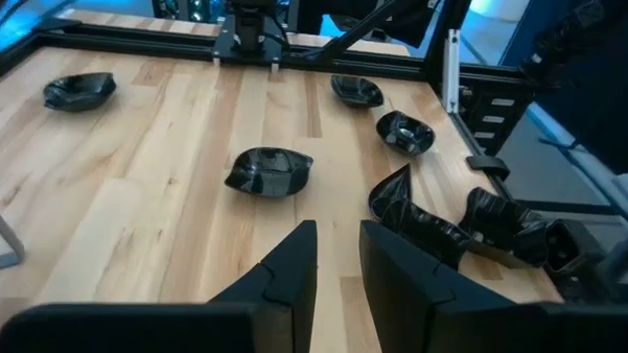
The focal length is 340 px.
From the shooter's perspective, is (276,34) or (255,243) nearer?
(255,243)

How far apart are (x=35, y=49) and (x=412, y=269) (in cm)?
75.6

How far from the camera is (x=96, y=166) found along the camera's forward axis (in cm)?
39.7

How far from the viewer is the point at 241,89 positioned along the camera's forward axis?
0.57 m

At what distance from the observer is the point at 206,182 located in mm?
402

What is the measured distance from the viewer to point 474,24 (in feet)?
12.26

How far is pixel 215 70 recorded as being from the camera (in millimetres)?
609

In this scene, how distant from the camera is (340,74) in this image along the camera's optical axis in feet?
2.16

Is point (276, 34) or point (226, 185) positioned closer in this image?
point (226, 185)

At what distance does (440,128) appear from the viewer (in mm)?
563

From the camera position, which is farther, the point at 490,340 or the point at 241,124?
the point at 241,124

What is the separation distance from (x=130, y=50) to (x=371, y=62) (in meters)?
0.46

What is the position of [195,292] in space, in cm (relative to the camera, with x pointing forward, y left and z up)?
(29.9, 10.6, -10.4)

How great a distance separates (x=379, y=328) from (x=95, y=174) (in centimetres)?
40.6

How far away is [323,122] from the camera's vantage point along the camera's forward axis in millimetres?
530

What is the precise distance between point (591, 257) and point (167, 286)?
402 millimetres

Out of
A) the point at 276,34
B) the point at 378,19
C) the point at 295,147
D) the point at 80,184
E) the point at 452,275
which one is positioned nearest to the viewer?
the point at 452,275

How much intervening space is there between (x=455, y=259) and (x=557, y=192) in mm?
2046

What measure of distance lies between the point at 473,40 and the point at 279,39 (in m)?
3.55

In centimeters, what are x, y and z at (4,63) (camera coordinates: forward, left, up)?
(51.6, 48.1, 17.6)

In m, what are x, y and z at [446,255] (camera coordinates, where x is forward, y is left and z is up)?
(0.346, -0.136, -0.081)

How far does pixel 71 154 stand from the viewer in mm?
406

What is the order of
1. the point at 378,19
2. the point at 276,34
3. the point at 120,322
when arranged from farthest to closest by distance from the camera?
the point at 276,34, the point at 378,19, the point at 120,322
